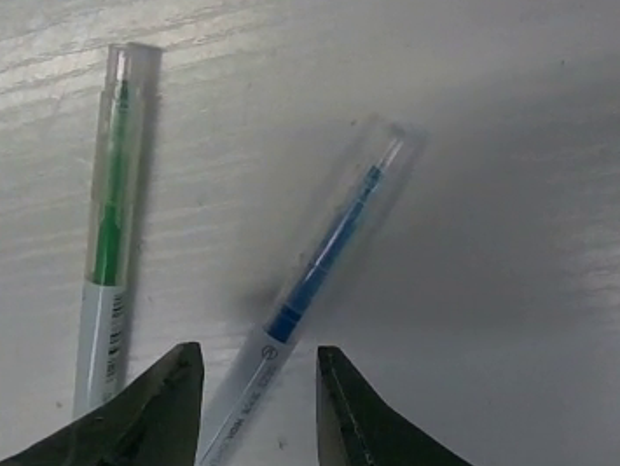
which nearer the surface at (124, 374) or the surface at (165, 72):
The surface at (165, 72)
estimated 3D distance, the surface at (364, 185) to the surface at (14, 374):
10.3 cm
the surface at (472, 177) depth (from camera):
15.0 cm
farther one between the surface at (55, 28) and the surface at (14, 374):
The surface at (14, 374)
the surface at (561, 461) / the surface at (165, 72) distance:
13.2 cm
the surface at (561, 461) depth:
16.8 cm
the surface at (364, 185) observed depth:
15.1 cm
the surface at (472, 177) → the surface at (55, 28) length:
9.5 cm
